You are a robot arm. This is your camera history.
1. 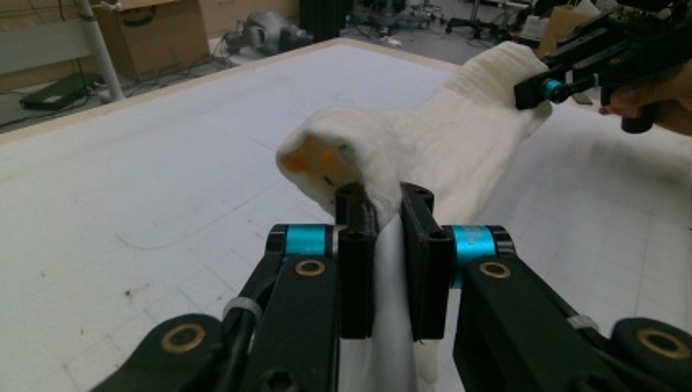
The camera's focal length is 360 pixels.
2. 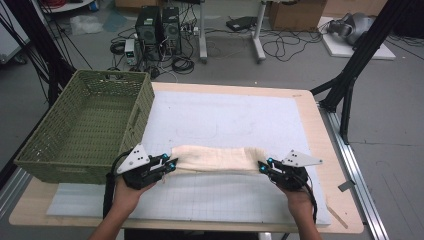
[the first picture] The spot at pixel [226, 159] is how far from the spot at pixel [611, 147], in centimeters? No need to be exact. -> roughly 39 centimetres
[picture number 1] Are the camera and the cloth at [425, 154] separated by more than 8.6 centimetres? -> yes
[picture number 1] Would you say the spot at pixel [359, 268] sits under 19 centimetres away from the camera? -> yes
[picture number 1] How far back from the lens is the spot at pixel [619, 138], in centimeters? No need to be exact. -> roughly 38 centimetres
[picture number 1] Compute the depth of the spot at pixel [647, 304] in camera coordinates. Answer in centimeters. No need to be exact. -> roughly 21 centimetres
